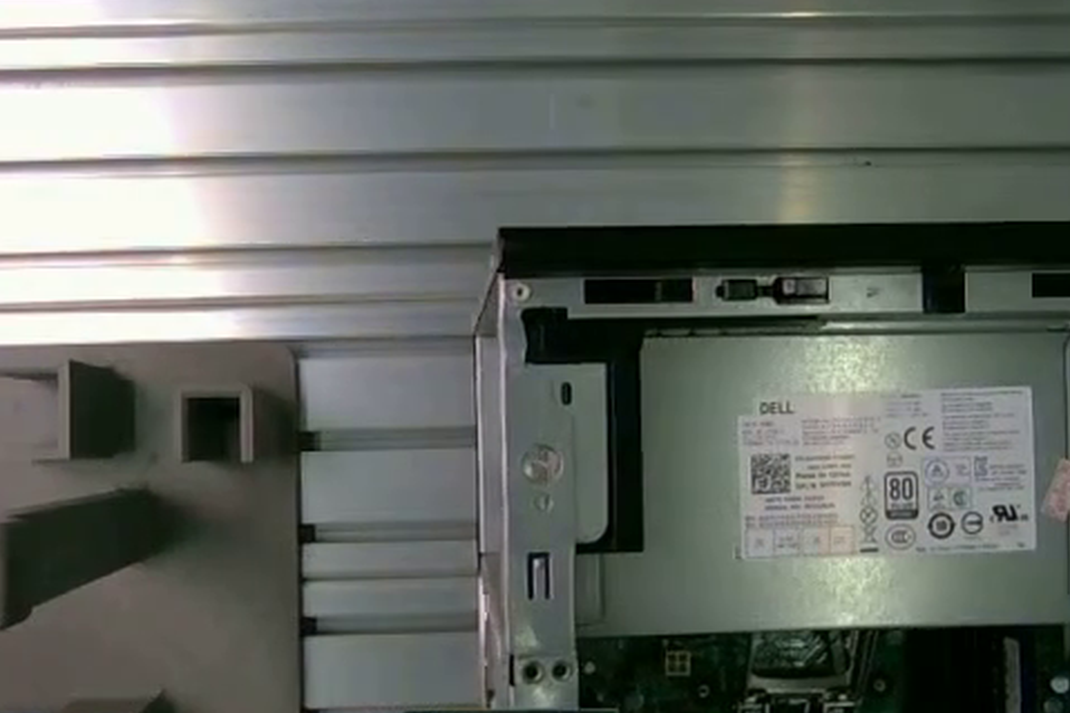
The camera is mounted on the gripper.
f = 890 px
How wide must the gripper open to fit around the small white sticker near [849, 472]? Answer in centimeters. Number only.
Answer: 4.1
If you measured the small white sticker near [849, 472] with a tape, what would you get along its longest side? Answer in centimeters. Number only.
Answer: 7.7
